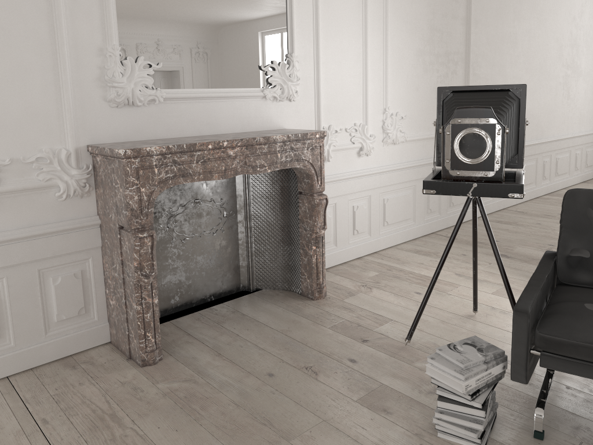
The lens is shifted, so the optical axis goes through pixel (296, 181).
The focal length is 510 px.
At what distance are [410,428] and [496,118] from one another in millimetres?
1557

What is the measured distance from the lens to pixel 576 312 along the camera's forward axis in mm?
2247

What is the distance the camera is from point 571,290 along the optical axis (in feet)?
8.44

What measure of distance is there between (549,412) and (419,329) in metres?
0.97

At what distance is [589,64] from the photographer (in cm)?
798

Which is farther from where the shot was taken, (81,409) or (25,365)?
(25,365)

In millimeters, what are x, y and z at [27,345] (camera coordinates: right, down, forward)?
(-1518, 922, 2889)

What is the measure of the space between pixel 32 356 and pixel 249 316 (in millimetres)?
1340

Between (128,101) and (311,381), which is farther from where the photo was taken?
(128,101)

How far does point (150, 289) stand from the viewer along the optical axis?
9.45 ft

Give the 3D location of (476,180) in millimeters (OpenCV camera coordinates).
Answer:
(955, -5, 2718)

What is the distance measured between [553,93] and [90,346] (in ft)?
22.2

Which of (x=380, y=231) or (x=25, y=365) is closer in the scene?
(x=25, y=365)

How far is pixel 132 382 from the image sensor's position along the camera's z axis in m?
2.74

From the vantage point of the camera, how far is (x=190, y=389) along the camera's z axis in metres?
2.67

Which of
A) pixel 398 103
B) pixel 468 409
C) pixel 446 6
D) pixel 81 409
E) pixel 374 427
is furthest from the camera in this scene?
pixel 446 6

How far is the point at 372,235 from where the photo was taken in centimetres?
484

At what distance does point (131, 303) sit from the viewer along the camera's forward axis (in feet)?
9.48

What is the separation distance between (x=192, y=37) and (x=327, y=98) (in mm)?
1320

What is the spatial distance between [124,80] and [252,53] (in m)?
1.02

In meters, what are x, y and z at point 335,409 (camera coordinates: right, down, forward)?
(0.19, 1.09, 2.46)

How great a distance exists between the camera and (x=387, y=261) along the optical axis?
4.61m

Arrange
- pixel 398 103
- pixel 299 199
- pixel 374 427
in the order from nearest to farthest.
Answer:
pixel 374 427 < pixel 299 199 < pixel 398 103
